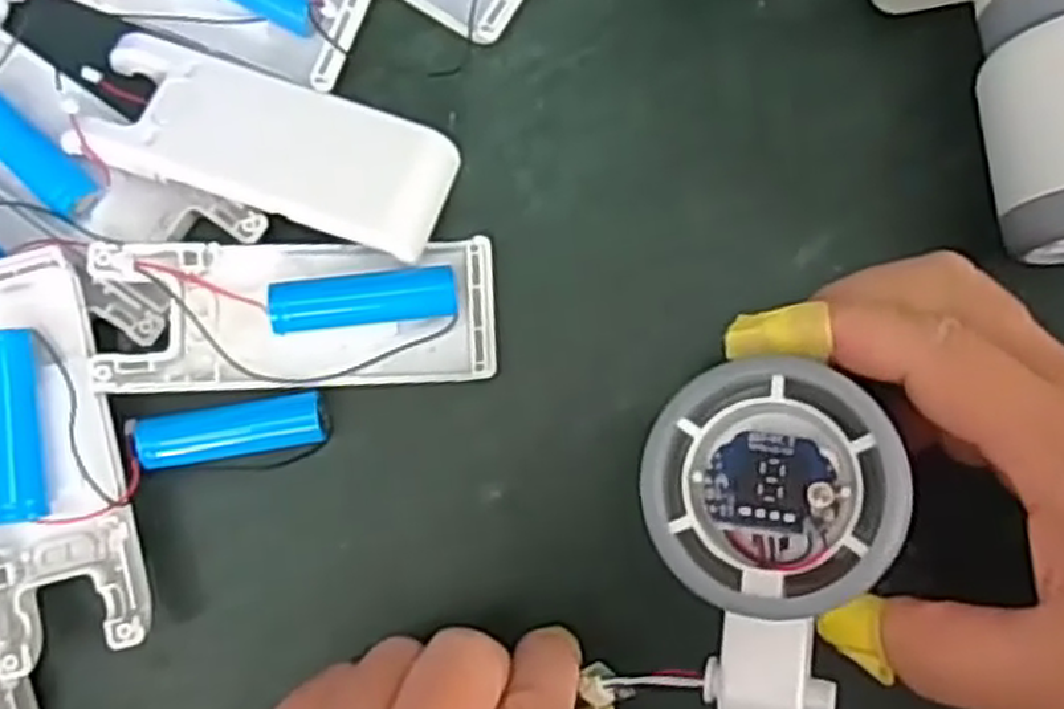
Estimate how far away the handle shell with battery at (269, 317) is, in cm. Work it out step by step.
Edge pixels: (91, 278), (491, 267)
Actual size ≈ 11.0 cm
Apparent size = √((491 − 91)² + (278 − 267)²) = 400 px
Focal length ≈ 1060 px
Distance from the camera = focal length × actual size / apparent size = 1060 × 11.0 / 400 = 29.1 cm
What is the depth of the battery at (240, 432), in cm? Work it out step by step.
Edge pixels: (130, 446), (326, 420)
Actual size ≈ 5.5 cm
Apparent size = √((326 − 130)² + (446 − 420)²) = 198 px
Distance from the camera = focal length × actual size / apparent size = 1060 × 5.5 / 198 = 29.4 cm
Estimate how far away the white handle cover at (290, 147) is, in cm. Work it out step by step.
Edge pixels: (77, 117), (433, 234)
Actual size ≈ 10.6 cm
Apparent size = √((433 − 77)² + (234 − 117)²) = 375 px
Distance from the camera = focal length × actual size / apparent size = 1060 × 10.6 / 375 = 30.0 cm
